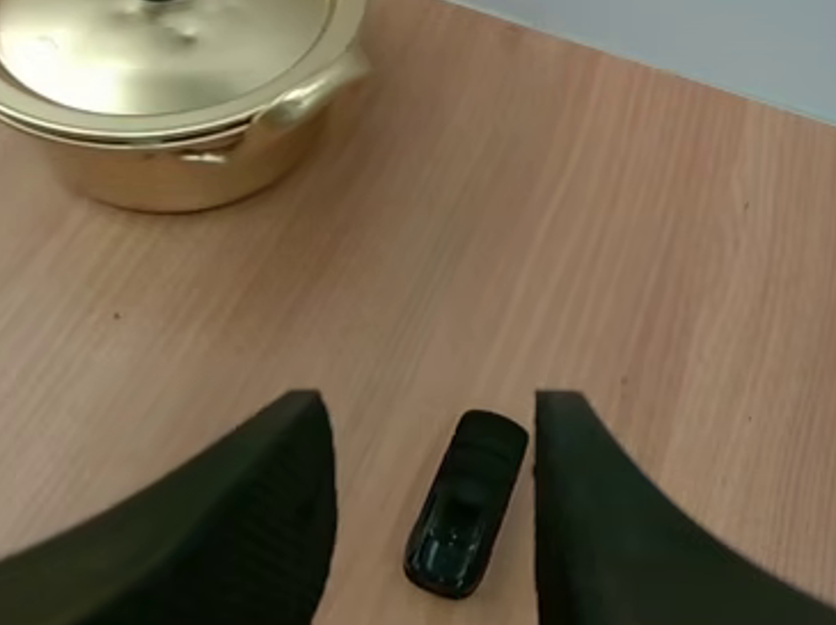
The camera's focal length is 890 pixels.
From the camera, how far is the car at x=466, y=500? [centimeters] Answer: Roughly 30.7 cm.
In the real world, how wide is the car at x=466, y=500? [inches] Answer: Around 1.1 in, I'd say.
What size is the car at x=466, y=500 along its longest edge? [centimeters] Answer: It's 6.5 cm long.
